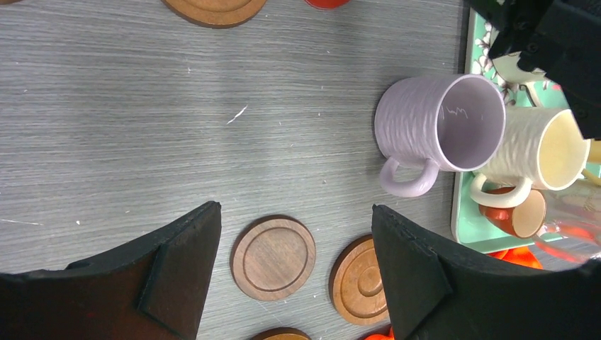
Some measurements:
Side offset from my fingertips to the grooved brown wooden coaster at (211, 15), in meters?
0.072 m left
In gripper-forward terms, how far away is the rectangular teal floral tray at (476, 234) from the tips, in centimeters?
12.4 cm
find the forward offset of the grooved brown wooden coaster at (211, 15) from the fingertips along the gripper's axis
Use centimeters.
18.1 cm
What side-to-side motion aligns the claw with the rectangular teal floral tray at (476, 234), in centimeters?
24.8 cm right
